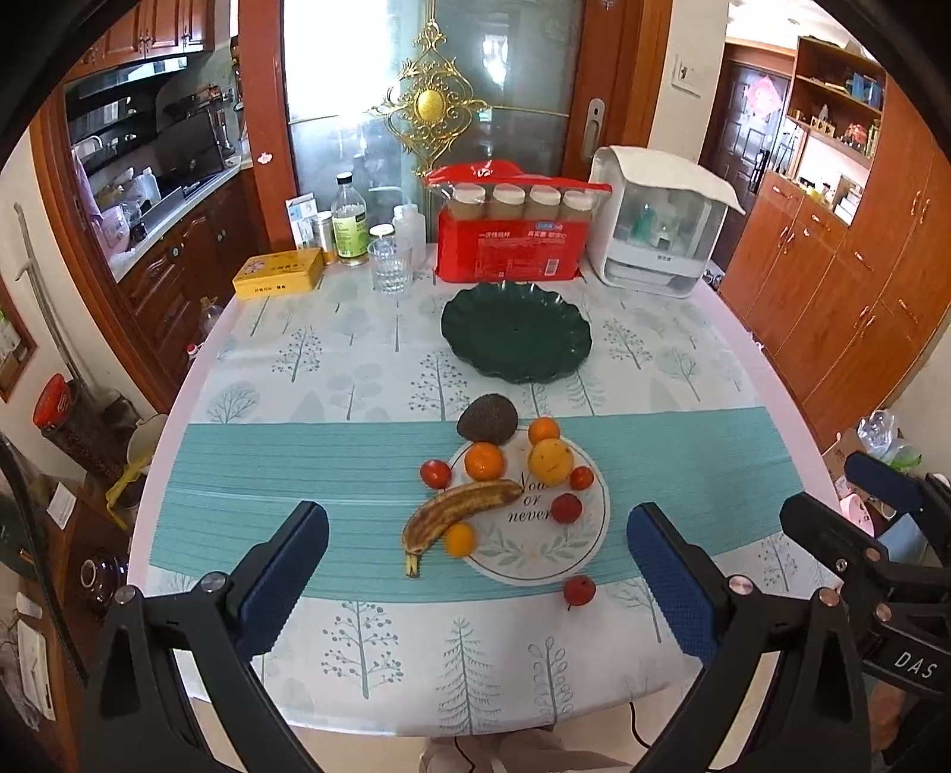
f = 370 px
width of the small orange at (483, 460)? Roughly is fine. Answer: About 5 cm
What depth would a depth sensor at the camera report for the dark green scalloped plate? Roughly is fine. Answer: About 59 cm
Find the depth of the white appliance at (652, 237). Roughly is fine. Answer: About 61 cm
